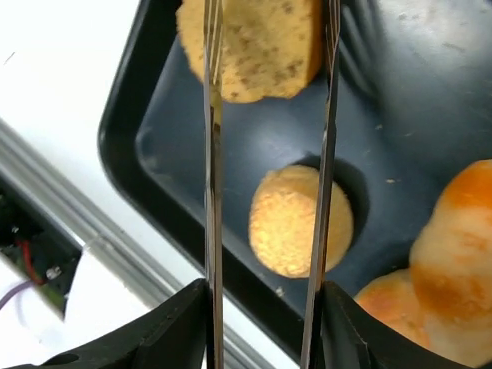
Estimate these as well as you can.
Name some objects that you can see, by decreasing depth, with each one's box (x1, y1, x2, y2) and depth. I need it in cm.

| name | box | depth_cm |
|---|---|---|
| golden brown bread roll | [249, 165, 353, 278] | 21.5 |
| golden brown bread roll | [177, 0, 323, 103] | 19.8 |

